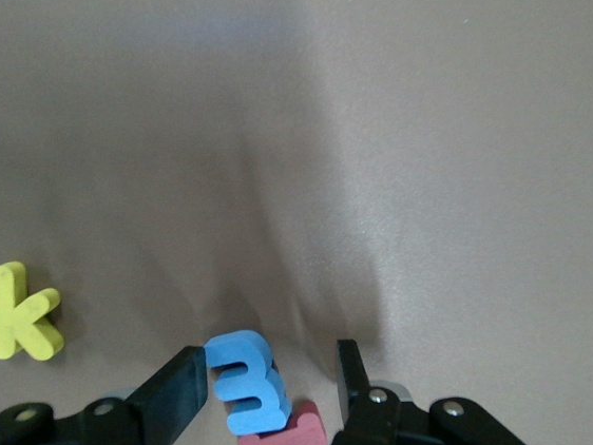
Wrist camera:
**Estimate the distance from the camera to the point at 539,360.**
The camera is 0.158 metres from the point at 539,360.

**distance camera the point at 271,285**
Somewhere near 0.149 metres.

**How much farther from the camera is the point at 528,373 than the point at 32,417?**
It's 0.054 metres farther away.

